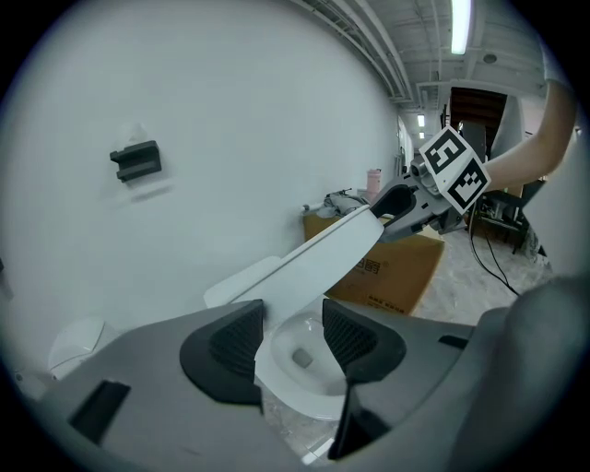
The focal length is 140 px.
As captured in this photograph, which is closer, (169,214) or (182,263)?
(169,214)

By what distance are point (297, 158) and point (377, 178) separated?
59.6cm

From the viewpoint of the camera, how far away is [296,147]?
0.784 metres

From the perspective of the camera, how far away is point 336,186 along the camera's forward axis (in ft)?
3.798

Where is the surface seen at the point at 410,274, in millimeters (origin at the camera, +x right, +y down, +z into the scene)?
(561, 194, 538)

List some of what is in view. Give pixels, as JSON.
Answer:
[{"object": "lid", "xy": [312, 254]}]

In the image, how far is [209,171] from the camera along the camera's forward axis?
524 mm

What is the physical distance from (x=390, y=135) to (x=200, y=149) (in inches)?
125.09

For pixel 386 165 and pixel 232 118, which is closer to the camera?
pixel 232 118

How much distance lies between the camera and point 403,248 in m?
0.539

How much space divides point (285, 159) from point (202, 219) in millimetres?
556

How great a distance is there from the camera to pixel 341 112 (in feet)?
3.198

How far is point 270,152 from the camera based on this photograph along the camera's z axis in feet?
2.249

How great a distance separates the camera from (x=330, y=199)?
892 millimetres

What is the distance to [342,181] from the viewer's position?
1.209 meters

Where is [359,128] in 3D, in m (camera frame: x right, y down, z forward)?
(0.732, -1.169, 1.233)

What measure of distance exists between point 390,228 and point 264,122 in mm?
777

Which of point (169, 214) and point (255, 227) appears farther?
point (255, 227)
